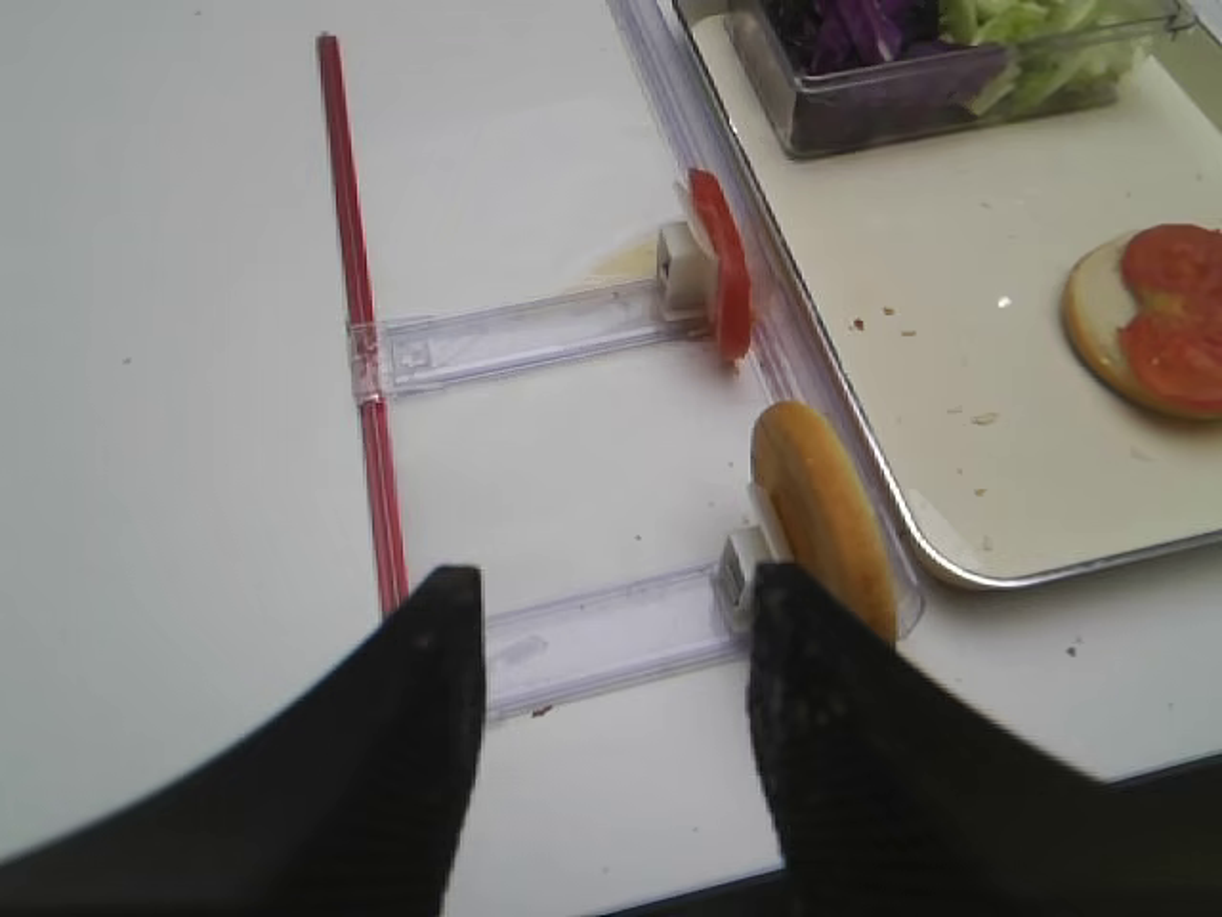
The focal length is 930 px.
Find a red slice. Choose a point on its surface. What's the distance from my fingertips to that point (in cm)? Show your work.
Where the fingertips would meet: pixel (620, 630), depth ≈ 12.1 cm
Red slice: pixel (732, 310), depth ≈ 35.5 cm
Ahead = object depth − fingertip depth = 35.5 − 12.1 = 23.4 cm
Right of the fingertips ≈ 4.4 cm
Down from the fingertips ≈ -6.8 cm
Total distance = √(ahead² + right² + down²) = √(23.4² + 4.4² + (-6.8)²) = 24.8 cm
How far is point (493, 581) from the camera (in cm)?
34.5
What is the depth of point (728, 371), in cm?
39.3
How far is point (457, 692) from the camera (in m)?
0.10
